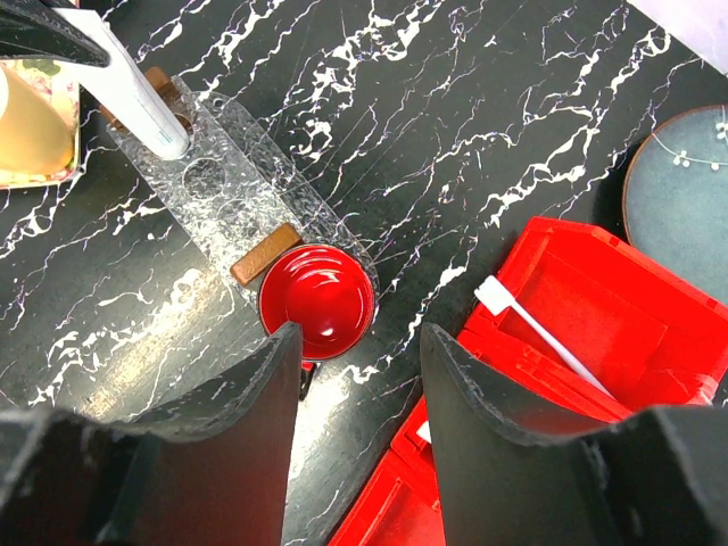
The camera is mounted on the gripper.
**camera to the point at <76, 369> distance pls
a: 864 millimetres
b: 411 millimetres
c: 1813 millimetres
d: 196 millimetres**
b: 411 millimetres

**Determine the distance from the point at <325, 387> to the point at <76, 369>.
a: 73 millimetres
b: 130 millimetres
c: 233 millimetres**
c: 233 millimetres

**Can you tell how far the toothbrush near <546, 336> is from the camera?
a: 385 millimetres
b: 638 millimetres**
a: 385 millimetres

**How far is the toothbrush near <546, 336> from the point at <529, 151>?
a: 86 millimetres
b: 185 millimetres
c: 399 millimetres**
b: 185 millimetres

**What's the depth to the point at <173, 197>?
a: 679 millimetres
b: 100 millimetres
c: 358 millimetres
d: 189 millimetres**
c: 358 millimetres

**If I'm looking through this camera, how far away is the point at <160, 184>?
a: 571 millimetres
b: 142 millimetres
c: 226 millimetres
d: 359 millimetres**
d: 359 millimetres

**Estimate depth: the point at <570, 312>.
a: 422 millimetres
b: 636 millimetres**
a: 422 millimetres

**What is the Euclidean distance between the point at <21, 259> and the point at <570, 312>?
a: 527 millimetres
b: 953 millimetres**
a: 527 millimetres

